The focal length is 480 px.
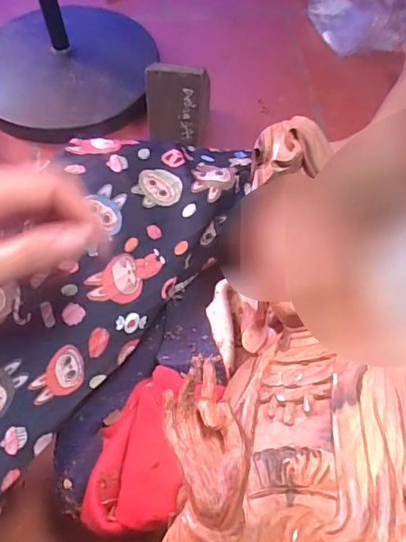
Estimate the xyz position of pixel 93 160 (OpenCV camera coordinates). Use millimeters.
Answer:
(-86, -87, 386)

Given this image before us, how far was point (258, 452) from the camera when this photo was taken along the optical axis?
22.1 centimetres

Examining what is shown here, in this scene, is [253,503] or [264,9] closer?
[253,503]

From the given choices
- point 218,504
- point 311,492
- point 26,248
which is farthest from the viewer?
point 26,248

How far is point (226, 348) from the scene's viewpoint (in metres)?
0.349

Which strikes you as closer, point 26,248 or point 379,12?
point 26,248

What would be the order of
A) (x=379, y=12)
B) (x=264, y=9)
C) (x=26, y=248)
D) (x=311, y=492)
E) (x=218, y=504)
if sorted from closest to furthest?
1. (x=218, y=504)
2. (x=311, y=492)
3. (x=26, y=248)
4. (x=379, y=12)
5. (x=264, y=9)

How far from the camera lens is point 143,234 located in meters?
0.379

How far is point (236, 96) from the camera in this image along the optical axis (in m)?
0.712

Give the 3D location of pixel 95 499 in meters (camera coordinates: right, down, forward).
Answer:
(-0.070, 0.149, 0.316)

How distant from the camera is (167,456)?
30.0 centimetres

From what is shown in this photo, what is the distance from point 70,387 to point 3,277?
0.123 meters

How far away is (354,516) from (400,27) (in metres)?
0.726

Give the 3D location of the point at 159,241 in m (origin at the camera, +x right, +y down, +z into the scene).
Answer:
(-0.034, -0.023, 0.382)

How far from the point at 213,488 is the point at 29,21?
0.791 meters

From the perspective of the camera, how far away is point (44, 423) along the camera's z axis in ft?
1.095

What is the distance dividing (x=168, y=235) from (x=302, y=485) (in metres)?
0.229

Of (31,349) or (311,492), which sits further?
(31,349)

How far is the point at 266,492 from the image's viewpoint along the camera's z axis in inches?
8.23

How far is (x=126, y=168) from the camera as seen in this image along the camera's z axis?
0.391 m

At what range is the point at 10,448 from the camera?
0.327 m

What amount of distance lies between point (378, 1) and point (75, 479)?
73.4 centimetres

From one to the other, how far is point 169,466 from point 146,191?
20.9 cm
